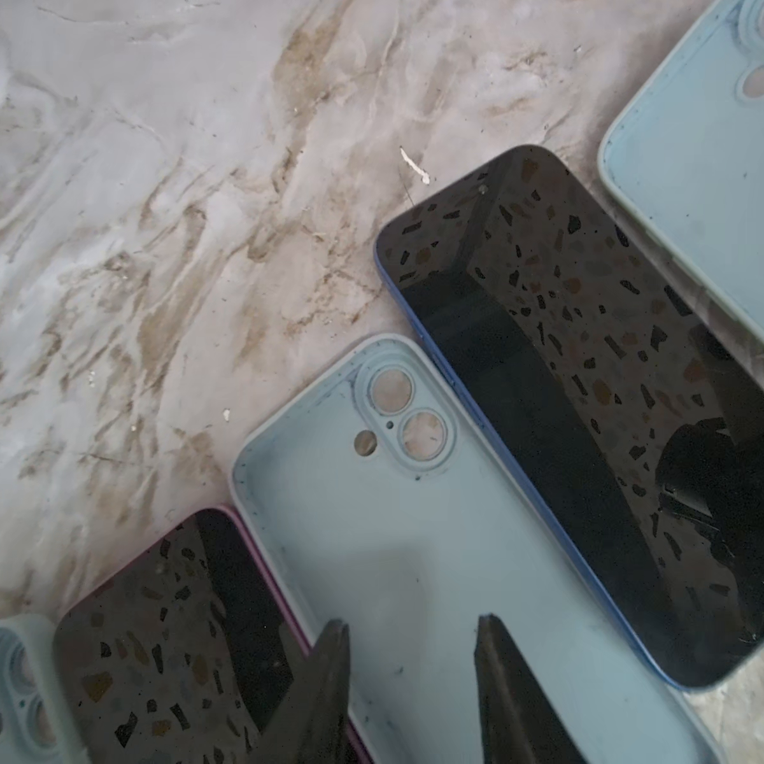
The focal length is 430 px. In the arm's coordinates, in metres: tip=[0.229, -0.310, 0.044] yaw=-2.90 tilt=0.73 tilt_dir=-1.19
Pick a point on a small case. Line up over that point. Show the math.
Small case: pixel (416, 561)
Spot straight below the gripper: (422, 617)
Gap right in the picture ≈ -0.002 m
Gap up in the picture ≈ 0.015 m
Picture right, in the arm's axes = (cos(yaw), sin(yaw)) = (cos(-2.90), sin(-2.90)) = (-0.971, -0.239)
Picture up, in the arm's axes = (-sin(yaw), cos(yaw)) = (0.239, -0.971)
Move = gap right · picture right + gap up · picture up = -0.002 · (-0.971, -0.239) + 0.015 · (0.239, -0.971) = (0.006, -0.014) m
Goal = tip + move = (0.229, -0.310) + (0.006, -0.014) = (0.235, -0.324) m
Distance to move = √(0.006² + (-0.014)²) = 0.015 m
Lined up to begin with (within 0.02 m)? 0.015 < 0.02, so yes
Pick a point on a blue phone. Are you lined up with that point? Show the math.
Blue phone: pixel (601, 410)
Spot straight below the gripper: (422, 617)
Gap right in the picture ≈ 0.055 m
Gap up in the picture ≈ 0.055 m
Picture right, in the arm's axes = (cos(yaw), sin(yaw)) = (cos(-2.90), sin(-2.90)) = (-0.971, -0.239)
Picture up, in the arm's axes = (-sin(yaw), cos(yaw)) = (0.239, -0.971)
Move = gap right · picture right + gap up · picture up = 0.055 · (-0.971, -0.239) + 0.055 · (0.239, -0.971) = (-0.040, -0.067) m
Goal = tip + move = (0.229, -0.310) + (-0.040, -0.067) = (0.189, -0.377) m
Distance to move = √((-0.040)² + (-0.067)²) = 0.078 m
Lined up (within 0.02 m)? 0.078 ≥ 0.02, so no
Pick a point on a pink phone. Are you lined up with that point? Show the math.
Pink phone: pixel (180, 628)
Spot straight below the gripper: (422, 617)
Gap right in the picture ≈ -0.073 m
Gap up in the picture ≈ -0.003 m
Picture right, in the arm's axes = (cos(yaw), sin(yaw)) = (cos(-2.90), sin(-2.90)) = (-0.971, -0.239)
Picture up, in the arm's axes = (-sin(yaw), cos(yaw)) = (0.239, -0.971)
Move = gap right · picture right + gap up · picture up = -0.073 · (-0.971, -0.239) + (-0.003) · (0.239, -0.971) = (0.070, 0.020) m
Goal = tip + move = (0.229, -0.310) + (0.070, 0.020) = (0.299, -0.290) m
Distance to move = √(0.070² + 0.020²) = 0.073 m
Lined up (within 0.02 m)? 0.073 ≥ 0.02, so no
